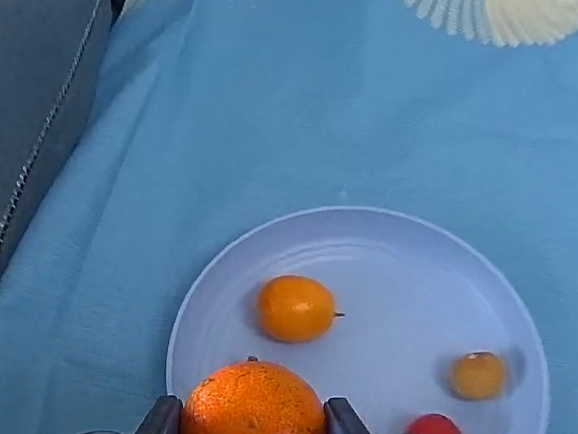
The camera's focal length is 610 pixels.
[request] Which is safer from a crop that removes the top part of the photo, the large orange near column 253, row 433 or the kumquat?
[reply] the large orange
[request] Between the large orange near column 253, row 433 and the small yellow-orange fruit near column 477, row 376, which has the larger pixel column number, counting from the image's left edge: the small yellow-orange fruit near column 477, row 376 or the large orange near column 253, row 433?
[reply] the small yellow-orange fruit
[request] Which one, the kumquat or the small yellow-orange fruit near column 477, row 376, is not the leftmost of the two?
[reply] the small yellow-orange fruit
[request] Sorting items by how far they are from the camera, closest first, does the small yellow-orange fruit near column 477, row 376 come after the large orange near column 253, row 433?
[reply] yes
